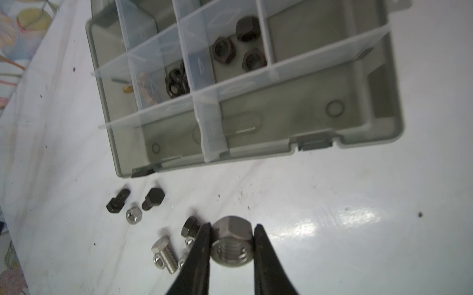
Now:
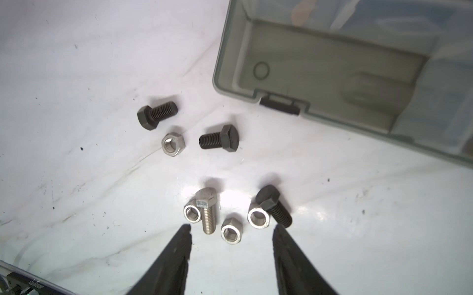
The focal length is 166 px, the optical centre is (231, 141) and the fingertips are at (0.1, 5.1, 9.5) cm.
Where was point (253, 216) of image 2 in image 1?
[189, 245]
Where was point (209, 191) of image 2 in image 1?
[161, 239]
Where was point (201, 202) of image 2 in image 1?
[156, 250]
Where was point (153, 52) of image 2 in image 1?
[108, 163]
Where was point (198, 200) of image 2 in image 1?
[154, 249]
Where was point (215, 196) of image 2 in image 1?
[165, 241]
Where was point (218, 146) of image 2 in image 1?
[151, 205]
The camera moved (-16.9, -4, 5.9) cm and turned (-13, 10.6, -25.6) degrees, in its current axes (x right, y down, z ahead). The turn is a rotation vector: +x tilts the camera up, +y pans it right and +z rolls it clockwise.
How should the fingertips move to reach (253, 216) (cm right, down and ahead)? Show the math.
Match in image 1: (189, 245)
Lens distortion: small
Corrected for the turn = (189, 245) rotated by (13, -10.6, 25.6) degrees = (127, 172)
Parallax in x = 127 - 253 = -126 px
Pixels from centre = 127 - 231 = -104 px
Depth = (focal length * move right - pixels from centre * move ahead) / parallax = (166 * (-16.9) - (-104) * 5.9) / (-126) = (-2805.4 - (-613.6)) / (-126) = -2191.8 / (-126) = 17.4 cm
Right of the camera ~ 2.3 cm
Down from the camera ~ 7.4 cm
Offset = (right, down, depth) - fingertips = (2.3, 7.4, 17.4) - (0.1, 5.1, 9.5) = (2.2, 2.3, 7.9) cm
Is that point where the fingertips would close? no
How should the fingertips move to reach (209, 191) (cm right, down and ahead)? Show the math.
Match in image 1: (161, 239)
Lens distortion: small
Corrected for the turn = (161, 239) rotated by (13, -10.6, 25.6) degrees = (100, 157)
Parallax in x = 100 - 209 = -109 px
Pixels from centre = 100 - 231 = -131 px
Depth = (focal length * move right - pixels from centre * move ahead) / parallax = (166 * (-16.9) - (-131) * 5.9) / (-109) = (-2805.4 - (-772.9)) / (-109) = -2032.5 / (-109) = 18.6 cm
Right of the camera ~ -2.5 cm
Down from the camera ~ 5.2 cm
Offset = (right, down, depth) - fingertips = (-2.5, 5.2, 18.6) - (0.1, 5.1, 9.5) = (-2.6, 0.1, 9.1) cm
Is that point where the fingertips would close? no
